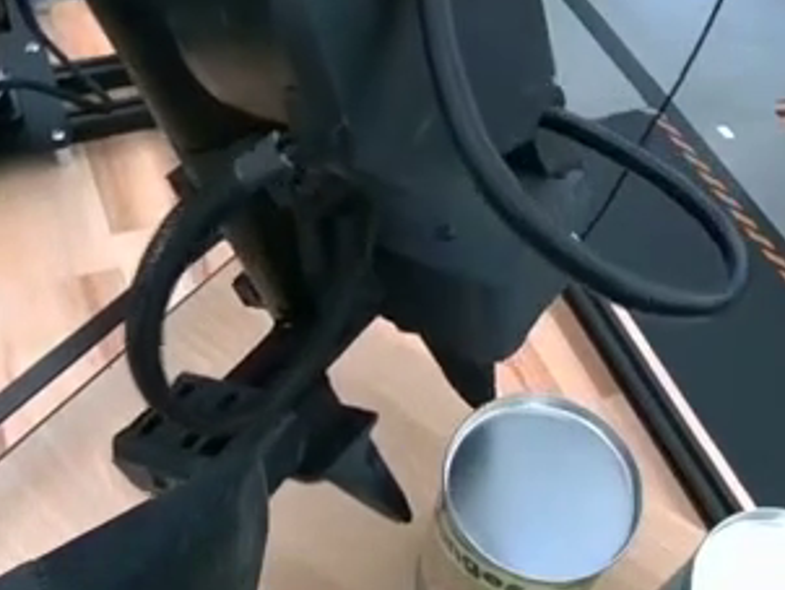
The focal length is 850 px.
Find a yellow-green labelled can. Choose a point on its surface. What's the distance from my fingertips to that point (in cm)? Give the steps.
Where the fingertips would meet: at (559, 483), depth ≈ 10.9 cm
Yellow-green labelled can: at (539, 513), depth ≈ 27.7 cm
Forward = object depth − fingertip depth = 27.7 − 10.9 = 16.8 cm
Right of the fingertips ≈ 1.0 cm
Down from the fingertips ≈ 3.9 cm
Total distance = √(forward² + right² + down²) = √(16.8² + 1.0² + 3.9²) = 17.3 cm
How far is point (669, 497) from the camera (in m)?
0.559
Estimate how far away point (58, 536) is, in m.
0.341
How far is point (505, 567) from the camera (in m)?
0.266
